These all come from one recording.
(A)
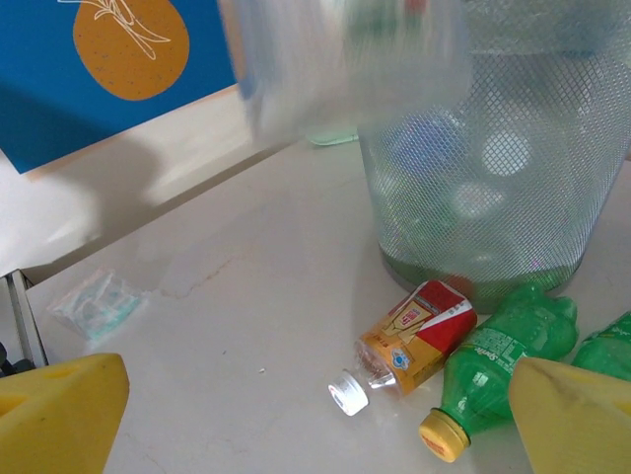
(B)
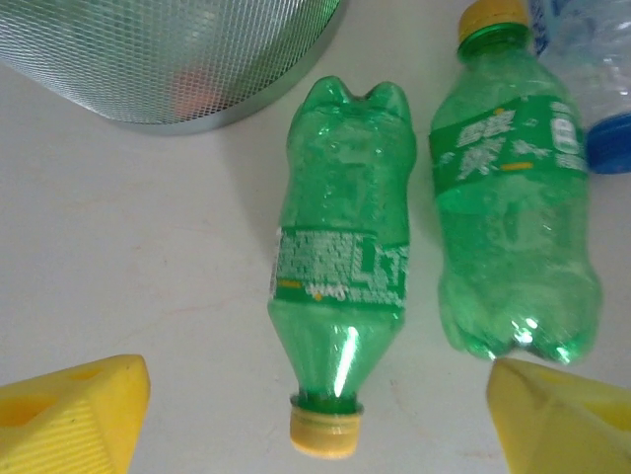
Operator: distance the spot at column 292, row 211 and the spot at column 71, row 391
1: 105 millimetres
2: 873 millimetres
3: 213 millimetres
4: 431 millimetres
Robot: 1
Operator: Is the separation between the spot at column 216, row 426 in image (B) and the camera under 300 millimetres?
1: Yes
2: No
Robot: 1
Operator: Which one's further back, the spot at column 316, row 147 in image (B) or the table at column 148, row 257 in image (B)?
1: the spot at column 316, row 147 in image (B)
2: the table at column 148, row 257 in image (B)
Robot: 2
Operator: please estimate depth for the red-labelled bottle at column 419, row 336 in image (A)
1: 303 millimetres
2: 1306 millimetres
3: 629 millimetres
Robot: 1
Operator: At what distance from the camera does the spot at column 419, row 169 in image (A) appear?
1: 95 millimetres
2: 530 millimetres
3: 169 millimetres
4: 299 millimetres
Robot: 4
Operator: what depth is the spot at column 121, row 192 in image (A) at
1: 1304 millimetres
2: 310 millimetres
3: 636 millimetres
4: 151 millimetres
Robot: 3
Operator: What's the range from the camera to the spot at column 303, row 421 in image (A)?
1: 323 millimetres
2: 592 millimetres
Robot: 1
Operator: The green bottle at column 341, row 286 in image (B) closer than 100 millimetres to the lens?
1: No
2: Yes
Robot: 1
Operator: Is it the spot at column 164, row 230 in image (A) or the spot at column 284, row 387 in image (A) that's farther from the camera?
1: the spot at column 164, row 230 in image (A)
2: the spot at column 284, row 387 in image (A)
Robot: 1
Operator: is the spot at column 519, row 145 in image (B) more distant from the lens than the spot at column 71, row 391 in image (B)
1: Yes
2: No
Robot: 1
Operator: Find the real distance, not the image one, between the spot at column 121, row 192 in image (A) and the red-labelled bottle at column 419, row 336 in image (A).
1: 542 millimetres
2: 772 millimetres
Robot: 1
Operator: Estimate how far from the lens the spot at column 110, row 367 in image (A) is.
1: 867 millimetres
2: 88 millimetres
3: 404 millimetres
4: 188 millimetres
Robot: 2
